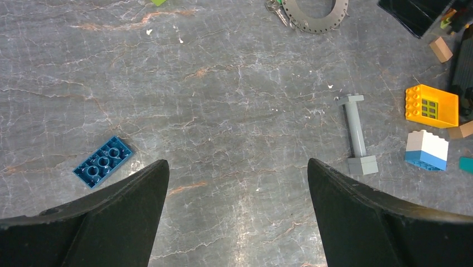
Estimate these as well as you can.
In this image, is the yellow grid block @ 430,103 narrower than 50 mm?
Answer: no
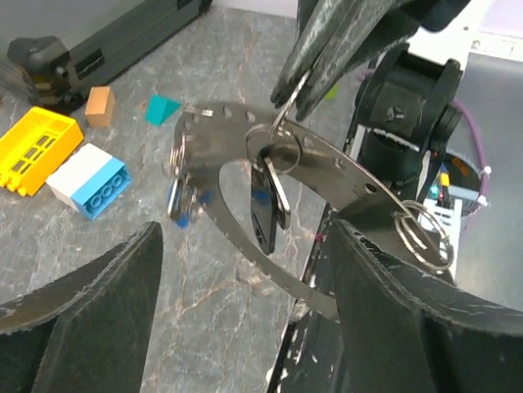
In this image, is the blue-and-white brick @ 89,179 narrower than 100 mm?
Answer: yes
